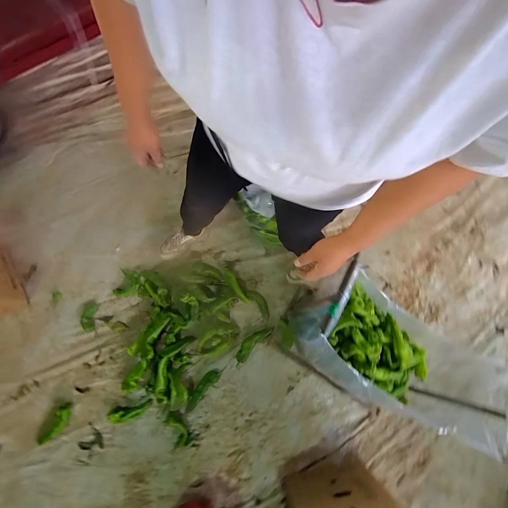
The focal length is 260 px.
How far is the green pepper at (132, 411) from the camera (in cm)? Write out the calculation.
Endpoints: (107, 414), (150, 404)
True size ≈ 17.4 cm
Size in pixels = √((150 - 107)² + (414 - 404)²) = 44 px
Depth = focal length · true size / size in pixels = 260 · 17.4 / 44 = 102.8 cm
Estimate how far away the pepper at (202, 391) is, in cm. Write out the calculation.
Endpoints: (220, 370), (185, 411)
True size ≈ 22.3 cm
Size in pixels = √((220 - 185)² + (411 - 370)²) = 54 px
Depth = focal length · true size / size in pixels = 260 · 22.3 / 54 = 107.4 cm
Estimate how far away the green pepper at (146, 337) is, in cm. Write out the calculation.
Endpoints: (166, 315), (132, 355)
True size ≈ 22.2 cm
Size in pixels = √((166 - 132)² + (355 - 315)²) = 52 px
Depth = focal length · true size / size in pixels = 260 · 22.2 / 52 = 111.0 cm
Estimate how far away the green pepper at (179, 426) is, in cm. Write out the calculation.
Endpoints: (171, 410), (185, 446)
True size ≈ 15.1 cm
Size in pixels = √((185 - 171)² + (446 - 410)²) = 39 px
Depth = focal length · true size / size in pixels = 260 · 15.1 / 39 = 100.7 cm
